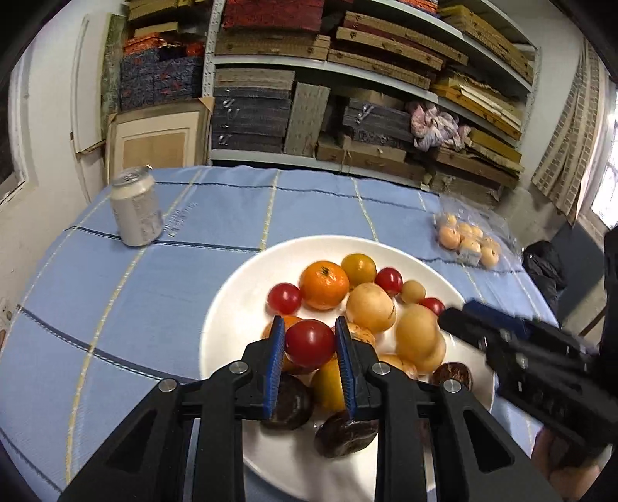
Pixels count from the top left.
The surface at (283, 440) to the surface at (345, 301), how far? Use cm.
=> 14.2 cm.
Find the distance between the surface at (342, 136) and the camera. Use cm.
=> 111.0 cm.
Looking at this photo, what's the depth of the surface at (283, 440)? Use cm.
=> 12.7 cm.
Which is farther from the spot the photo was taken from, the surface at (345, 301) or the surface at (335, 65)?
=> The surface at (335, 65).
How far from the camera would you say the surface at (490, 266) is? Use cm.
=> 33.4 cm.
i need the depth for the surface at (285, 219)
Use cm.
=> 33.8 cm.
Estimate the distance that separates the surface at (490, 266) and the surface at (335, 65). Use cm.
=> 106.2 cm.
